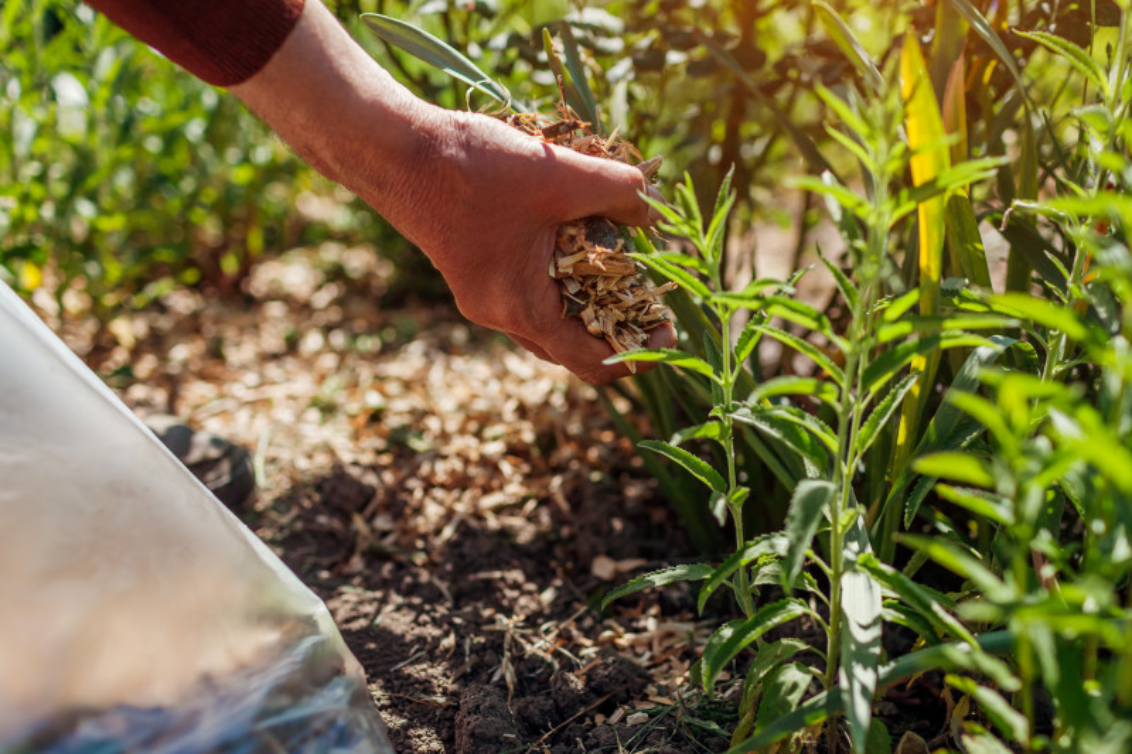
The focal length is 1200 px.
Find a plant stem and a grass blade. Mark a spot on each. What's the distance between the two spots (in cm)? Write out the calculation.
Plant stem: at (730, 457), depth ≈ 56.7 cm
Grass blade: at (435, 54), depth ≈ 68.2 cm
Gap across the image ≈ 26.8 cm
Depth gap = 68.2 − 56.7 = 11.5 cm
Total distance = √(gap across the image² + depth gap²) = √(26.8² + 11.5²) = 29.2 cm
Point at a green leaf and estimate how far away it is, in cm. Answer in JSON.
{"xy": [835, 699], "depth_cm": 51.8}
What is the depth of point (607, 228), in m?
0.66
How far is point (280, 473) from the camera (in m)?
0.94
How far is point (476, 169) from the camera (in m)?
0.62
